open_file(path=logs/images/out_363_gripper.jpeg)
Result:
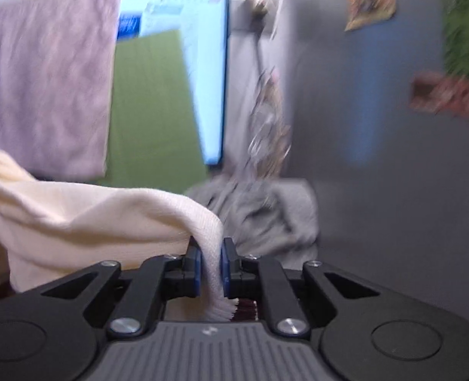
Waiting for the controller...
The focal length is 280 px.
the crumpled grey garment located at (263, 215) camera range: 41.0 centimetres.
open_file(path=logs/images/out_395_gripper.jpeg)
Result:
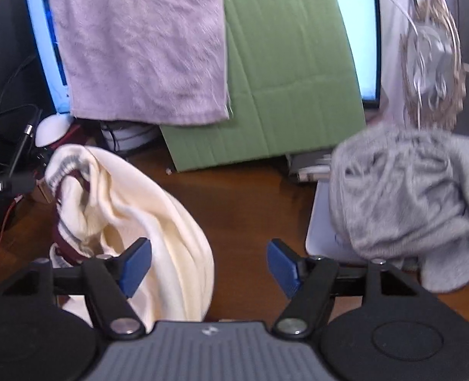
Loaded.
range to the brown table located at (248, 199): 38.8 centimetres.
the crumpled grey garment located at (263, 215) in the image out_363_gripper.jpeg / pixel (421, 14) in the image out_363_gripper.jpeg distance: 32.4 centimetres.
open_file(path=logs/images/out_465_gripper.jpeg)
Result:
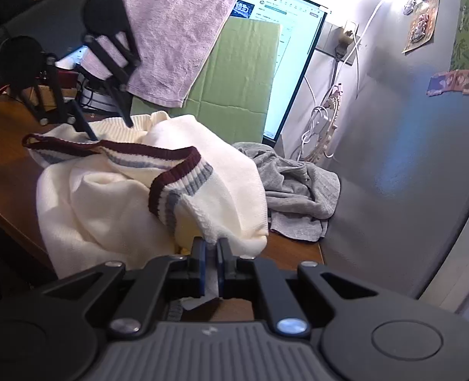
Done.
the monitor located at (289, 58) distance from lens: 56.4 centimetres.
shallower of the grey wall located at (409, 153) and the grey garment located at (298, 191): The grey wall.
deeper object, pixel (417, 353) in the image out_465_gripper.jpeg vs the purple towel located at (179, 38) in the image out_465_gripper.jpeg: The purple towel located at (179, 38) in the image out_465_gripper.jpeg.
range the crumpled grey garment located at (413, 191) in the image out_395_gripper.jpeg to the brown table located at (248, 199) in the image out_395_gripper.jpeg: 21.8 centimetres.
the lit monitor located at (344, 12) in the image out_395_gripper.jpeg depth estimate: 27.1 centimetres.
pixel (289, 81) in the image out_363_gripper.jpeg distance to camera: 53.5 centimetres.
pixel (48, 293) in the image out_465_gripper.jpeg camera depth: 6.3 centimetres.
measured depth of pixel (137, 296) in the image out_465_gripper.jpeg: 6.8 centimetres.
